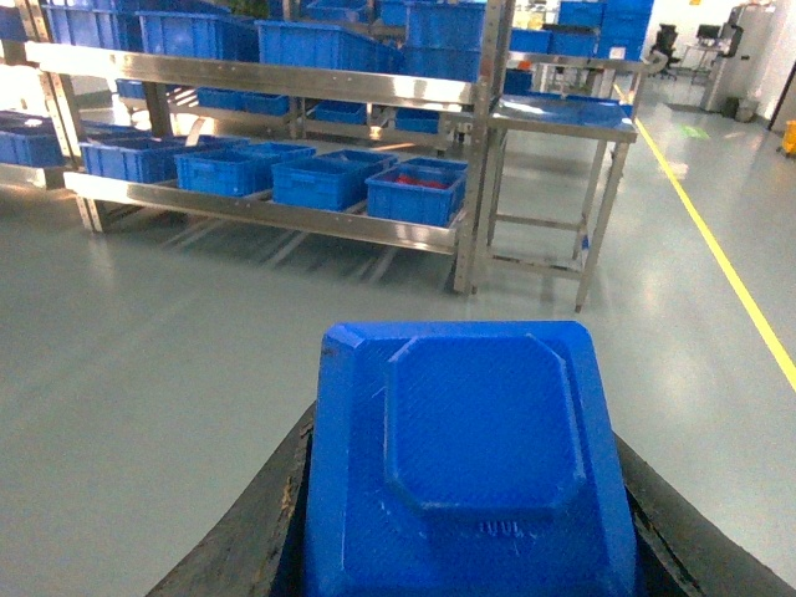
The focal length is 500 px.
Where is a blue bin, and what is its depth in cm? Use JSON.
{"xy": [465, 473], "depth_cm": 6.6}
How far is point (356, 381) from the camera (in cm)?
7.4
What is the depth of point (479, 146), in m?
1.90
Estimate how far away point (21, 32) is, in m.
2.23
